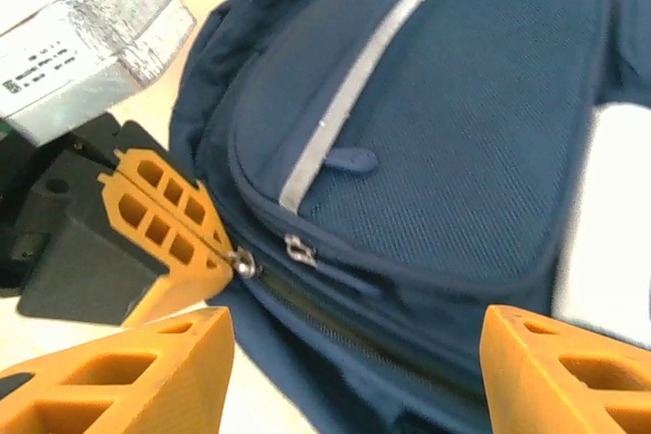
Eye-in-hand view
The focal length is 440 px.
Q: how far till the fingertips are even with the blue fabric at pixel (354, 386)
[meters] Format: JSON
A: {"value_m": 0.051}
